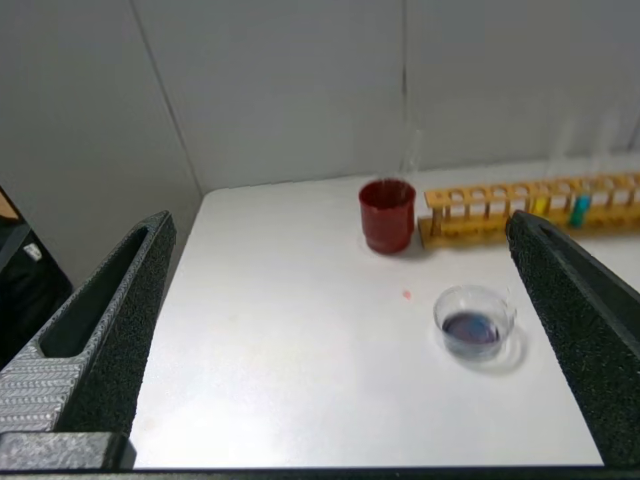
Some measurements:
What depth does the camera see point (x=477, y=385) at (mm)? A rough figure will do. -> 476
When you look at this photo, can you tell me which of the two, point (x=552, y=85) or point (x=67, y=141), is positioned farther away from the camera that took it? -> point (x=67, y=141)
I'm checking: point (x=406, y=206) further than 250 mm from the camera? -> Yes
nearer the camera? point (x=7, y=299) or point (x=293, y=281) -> point (x=293, y=281)
